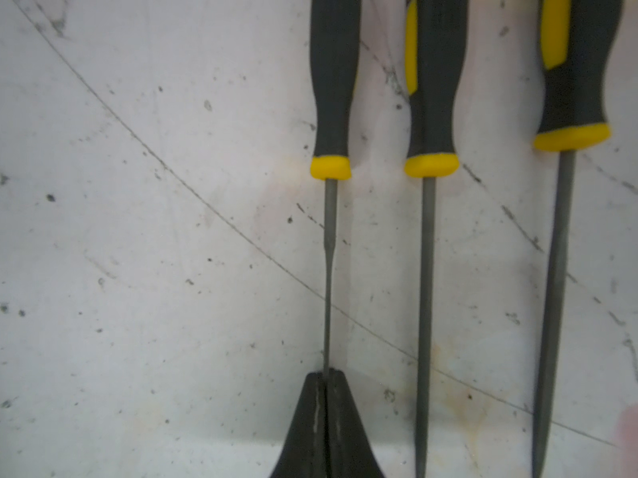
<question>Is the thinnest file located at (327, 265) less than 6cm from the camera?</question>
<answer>No</answer>
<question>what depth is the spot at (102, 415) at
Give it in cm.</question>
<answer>Around 10.2cm.</answer>
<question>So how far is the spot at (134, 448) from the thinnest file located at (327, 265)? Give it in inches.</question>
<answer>Best guess: 3.9in.</answer>
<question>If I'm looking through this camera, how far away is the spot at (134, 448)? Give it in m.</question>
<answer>Around 0.104m.</answer>
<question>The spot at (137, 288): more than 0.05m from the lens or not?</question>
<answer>Yes</answer>
